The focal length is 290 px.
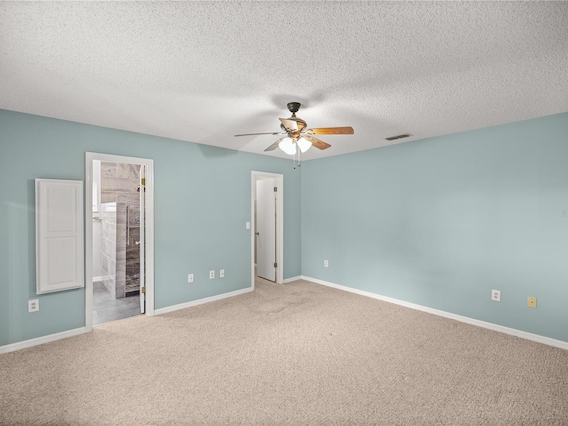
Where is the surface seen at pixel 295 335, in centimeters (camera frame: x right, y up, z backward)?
(13, -138, -330)

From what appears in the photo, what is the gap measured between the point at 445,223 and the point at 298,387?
2.87m

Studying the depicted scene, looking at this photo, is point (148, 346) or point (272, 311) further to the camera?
point (272, 311)

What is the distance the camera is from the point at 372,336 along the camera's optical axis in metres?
3.29

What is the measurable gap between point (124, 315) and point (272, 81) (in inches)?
141

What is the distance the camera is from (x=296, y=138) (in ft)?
9.27

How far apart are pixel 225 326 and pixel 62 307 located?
1795 millimetres

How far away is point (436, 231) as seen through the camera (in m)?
4.02

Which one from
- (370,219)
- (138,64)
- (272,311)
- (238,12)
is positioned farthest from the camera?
(370,219)

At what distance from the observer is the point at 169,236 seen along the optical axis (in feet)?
13.2

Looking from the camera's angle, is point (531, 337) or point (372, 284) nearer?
point (531, 337)

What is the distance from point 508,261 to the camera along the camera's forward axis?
341cm

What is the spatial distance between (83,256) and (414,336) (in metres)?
3.82

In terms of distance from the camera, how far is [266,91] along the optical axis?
2.47m

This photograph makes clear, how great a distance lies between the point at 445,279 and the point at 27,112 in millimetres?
5233

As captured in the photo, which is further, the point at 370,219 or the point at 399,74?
the point at 370,219

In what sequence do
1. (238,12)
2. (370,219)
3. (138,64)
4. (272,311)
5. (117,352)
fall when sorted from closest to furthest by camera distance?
(238,12) → (138,64) → (117,352) → (272,311) → (370,219)

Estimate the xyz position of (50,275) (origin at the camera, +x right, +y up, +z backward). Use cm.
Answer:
(-247, -66, -304)

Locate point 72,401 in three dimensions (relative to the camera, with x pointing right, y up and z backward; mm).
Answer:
(-1567, -1395, -2132)

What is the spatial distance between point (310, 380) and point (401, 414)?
28.0 inches

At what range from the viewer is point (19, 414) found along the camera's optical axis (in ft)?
6.53

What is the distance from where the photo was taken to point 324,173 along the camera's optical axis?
17.8ft

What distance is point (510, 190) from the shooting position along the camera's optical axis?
11.1 ft
